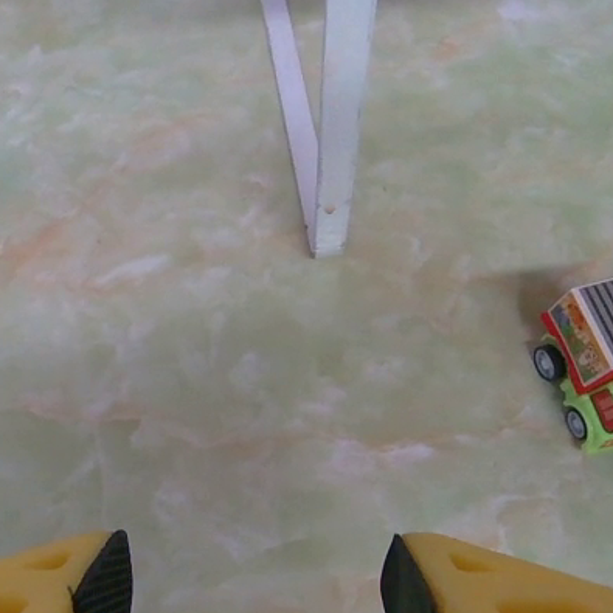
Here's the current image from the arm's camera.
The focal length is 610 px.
To touch the shelf leg located at (331, 117), the robot must shift its gripper 1.9 cm to the right, 4.3 cm up and 10.7 cm forward.
Measured at the fingertips, my distance to the cars located at (609, 371) is 13.7 cm.
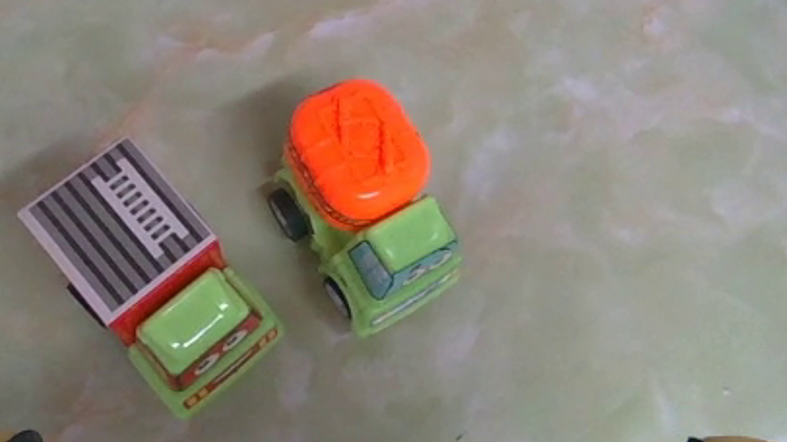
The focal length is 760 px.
Measured at the fingertips, my distance to the mixer car located at (365, 208) is 6.5 cm.
